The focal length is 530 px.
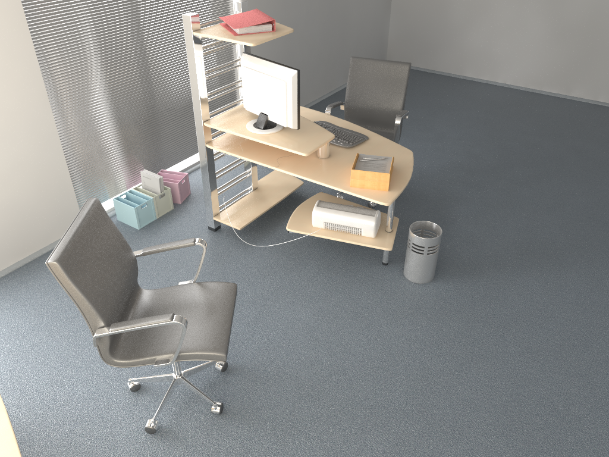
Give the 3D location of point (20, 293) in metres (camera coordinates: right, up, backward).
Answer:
(-1.85, -0.42, -3.43)

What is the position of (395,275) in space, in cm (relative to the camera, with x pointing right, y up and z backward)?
(62, -32, -359)

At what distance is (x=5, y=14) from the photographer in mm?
3085

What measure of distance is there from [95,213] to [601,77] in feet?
19.7

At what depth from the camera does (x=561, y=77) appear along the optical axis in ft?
20.8

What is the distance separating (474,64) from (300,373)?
541 cm

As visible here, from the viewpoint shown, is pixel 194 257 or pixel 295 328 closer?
pixel 295 328

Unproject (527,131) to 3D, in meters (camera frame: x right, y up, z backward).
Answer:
(2.36, 1.02, -5.58)

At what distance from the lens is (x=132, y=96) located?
13.5ft

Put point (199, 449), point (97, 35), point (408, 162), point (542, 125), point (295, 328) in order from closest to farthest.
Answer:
point (199, 449), point (295, 328), point (408, 162), point (97, 35), point (542, 125)

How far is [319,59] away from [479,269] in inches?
135

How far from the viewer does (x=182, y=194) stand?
4360mm

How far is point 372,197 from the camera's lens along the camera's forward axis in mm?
3029

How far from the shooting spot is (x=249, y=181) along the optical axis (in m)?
4.23

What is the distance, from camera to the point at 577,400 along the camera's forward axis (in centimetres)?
275

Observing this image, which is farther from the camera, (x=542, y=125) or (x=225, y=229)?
(x=542, y=125)

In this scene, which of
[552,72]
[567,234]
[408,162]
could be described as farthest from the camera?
[552,72]

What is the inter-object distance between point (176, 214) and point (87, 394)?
1.76 meters

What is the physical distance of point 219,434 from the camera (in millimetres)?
2580

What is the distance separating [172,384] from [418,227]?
6.03 ft

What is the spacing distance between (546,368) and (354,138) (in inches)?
73.0

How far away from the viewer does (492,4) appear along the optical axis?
252 inches
